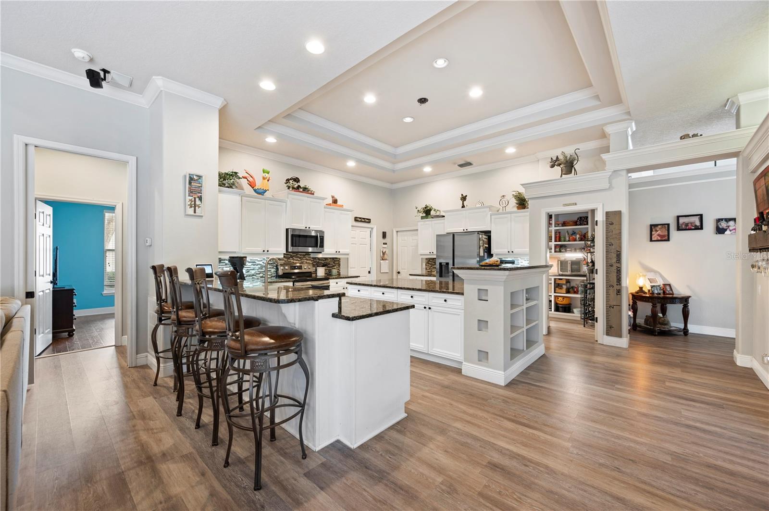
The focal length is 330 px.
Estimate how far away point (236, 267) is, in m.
3.535
